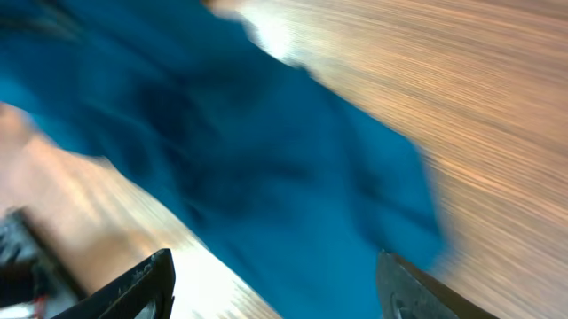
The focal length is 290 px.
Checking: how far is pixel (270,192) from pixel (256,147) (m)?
Straight line: 0.053 m.
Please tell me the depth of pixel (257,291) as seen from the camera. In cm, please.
Roughly 29.7 cm.
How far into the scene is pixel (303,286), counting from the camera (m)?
The depth is 0.279 m.
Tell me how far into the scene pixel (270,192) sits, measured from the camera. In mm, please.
It's roughly 309 mm from the lens.
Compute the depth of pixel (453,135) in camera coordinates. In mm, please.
Somewhere near 250 mm.
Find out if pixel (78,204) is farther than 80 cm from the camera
no
